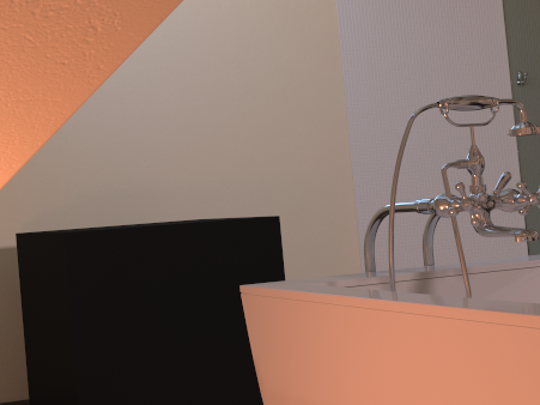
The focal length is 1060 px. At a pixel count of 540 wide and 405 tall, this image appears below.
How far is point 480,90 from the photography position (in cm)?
599

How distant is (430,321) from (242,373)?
250 centimetres

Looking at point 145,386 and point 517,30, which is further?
point 517,30

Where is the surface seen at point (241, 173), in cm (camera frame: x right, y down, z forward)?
(-15, -15, 533)

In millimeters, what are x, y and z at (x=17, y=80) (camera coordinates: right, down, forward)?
(-280, -135, 1154)

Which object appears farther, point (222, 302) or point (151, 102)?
point (151, 102)

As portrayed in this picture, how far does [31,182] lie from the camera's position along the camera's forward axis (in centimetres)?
485

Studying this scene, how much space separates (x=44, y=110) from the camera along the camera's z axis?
1.22m

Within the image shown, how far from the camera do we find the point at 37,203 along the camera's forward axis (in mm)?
4866

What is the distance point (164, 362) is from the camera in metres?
3.94

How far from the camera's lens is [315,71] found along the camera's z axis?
5.55 metres

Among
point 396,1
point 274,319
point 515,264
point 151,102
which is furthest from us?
point 396,1

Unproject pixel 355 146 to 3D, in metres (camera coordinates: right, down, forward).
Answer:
(0.44, -0.29, 5.62)

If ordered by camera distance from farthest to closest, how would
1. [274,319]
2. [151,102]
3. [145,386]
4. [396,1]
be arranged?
[396,1]
[151,102]
[145,386]
[274,319]

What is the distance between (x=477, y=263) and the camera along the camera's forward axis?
2468 mm

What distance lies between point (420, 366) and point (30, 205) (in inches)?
136

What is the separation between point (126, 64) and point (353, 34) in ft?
4.22

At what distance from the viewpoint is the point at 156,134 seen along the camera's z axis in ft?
16.9

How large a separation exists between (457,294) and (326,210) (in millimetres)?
3211

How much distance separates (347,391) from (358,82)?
12.7 ft

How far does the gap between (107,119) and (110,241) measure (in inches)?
51.3

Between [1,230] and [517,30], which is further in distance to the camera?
[517,30]

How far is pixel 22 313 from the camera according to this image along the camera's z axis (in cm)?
451
